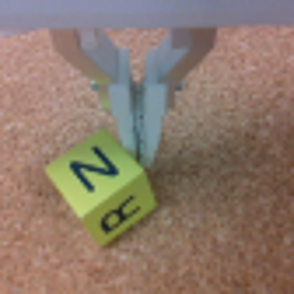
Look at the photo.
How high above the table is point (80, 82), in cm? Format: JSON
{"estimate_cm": 0.0}
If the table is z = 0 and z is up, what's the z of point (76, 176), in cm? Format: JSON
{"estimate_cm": 3.4}
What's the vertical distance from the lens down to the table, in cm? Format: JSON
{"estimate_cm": 16.6}
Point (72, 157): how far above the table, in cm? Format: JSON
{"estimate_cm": 3.0}
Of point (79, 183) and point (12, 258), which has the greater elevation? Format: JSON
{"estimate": "point (79, 183)"}
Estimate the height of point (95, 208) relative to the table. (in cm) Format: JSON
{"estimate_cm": 3.5}
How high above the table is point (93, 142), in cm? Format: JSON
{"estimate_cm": 2.5}
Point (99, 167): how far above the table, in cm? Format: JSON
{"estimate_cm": 2.5}
